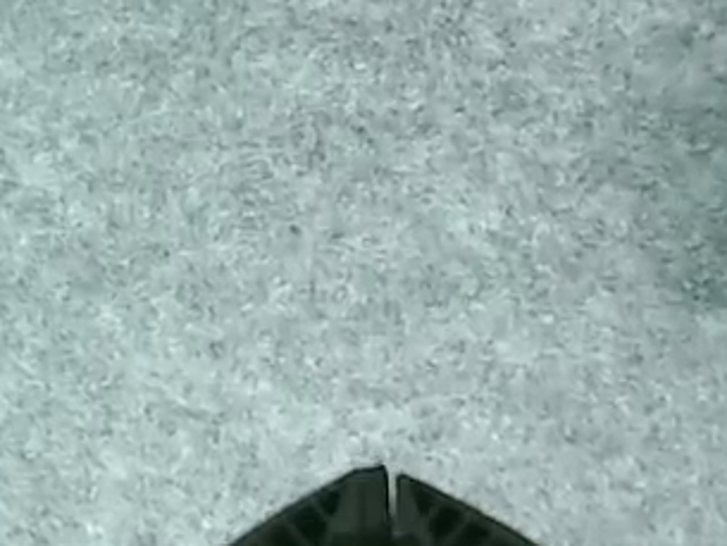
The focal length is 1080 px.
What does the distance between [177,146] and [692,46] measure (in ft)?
0.333

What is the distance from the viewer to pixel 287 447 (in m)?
0.233

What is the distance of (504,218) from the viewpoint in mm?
211

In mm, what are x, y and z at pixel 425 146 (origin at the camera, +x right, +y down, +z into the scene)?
(12, -25, 211)

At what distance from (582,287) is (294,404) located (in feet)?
0.216

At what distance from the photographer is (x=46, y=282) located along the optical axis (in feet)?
0.768

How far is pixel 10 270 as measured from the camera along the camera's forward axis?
0.235 meters

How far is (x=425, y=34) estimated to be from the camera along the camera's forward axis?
20.6 cm

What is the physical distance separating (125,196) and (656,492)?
12.4cm

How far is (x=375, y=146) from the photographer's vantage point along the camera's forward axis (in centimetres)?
21.3

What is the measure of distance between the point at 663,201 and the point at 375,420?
0.244 ft

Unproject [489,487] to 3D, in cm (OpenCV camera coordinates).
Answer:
(2.6, 4.5, 22.5)

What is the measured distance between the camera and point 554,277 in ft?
0.694

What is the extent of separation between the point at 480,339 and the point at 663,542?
5.7 cm

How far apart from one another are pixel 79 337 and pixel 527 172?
102mm

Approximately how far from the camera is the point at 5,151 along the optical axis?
0.747 ft

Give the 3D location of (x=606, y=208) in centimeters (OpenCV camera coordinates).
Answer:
(4.7, -1.2, 20.6)

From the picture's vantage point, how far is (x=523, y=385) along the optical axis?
0.217 metres
